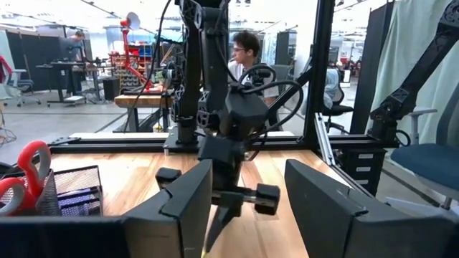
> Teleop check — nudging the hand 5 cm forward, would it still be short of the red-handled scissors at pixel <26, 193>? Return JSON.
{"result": true}
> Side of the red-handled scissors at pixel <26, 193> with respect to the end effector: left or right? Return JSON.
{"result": "left"}
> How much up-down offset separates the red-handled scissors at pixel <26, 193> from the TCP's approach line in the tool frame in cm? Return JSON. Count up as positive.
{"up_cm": -8.7}
